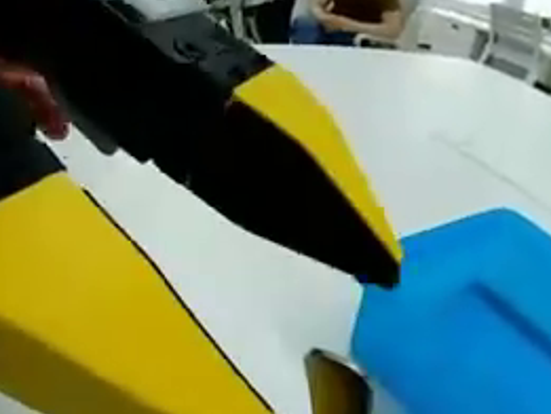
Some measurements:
Question: I'd like the distance from the camera to pixel [262, 393]. (in inches) Answer in JSON.
Answer: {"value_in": 7.1}

Question: is pixel [488, 83] further away than 20 inches from cam
Answer in JSON.
Answer: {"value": true}

Question: Find the real distance, not the image one, between pixel [412, 100] and pixel [387, 347]. (in inches) Answer in JSON.
Answer: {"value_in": 18.8}

Question: need distance pixel [488, 83] to pixel [262, 393]
(in inches) Answer in JSON.
Answer: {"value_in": 32.2}

Question: Say the depth of pixel [387, 347]. (in inches) Answer in JSON.
Answer: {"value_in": 7.1}

Question: Looking at this photo, would you say pixel [207, 28] is nearer to the camera than pixel [324, 13]? Answer in JSON.
Answer: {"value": true}

Question: How far off is pixel [275, 347] from whoever took this picture in inches? Answer in JSON.
Answer: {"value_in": 8.0}

